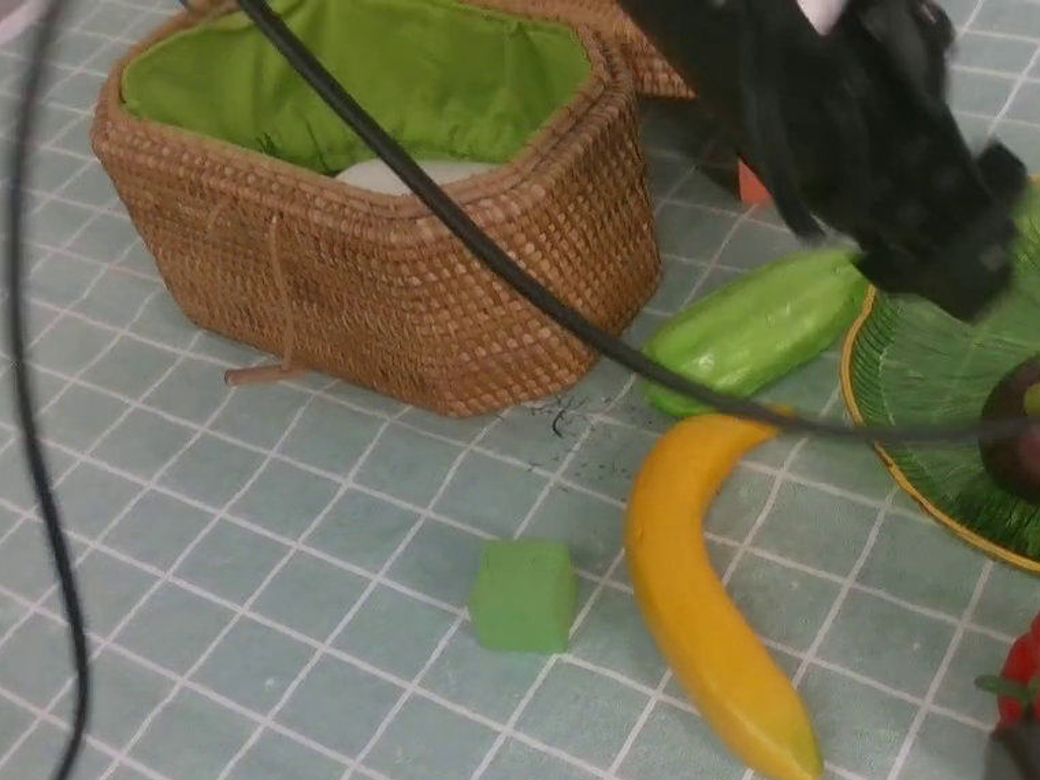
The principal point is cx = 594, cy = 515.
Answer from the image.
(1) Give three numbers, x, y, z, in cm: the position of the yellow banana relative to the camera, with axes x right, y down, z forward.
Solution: 5.2, 6.2, 45.9
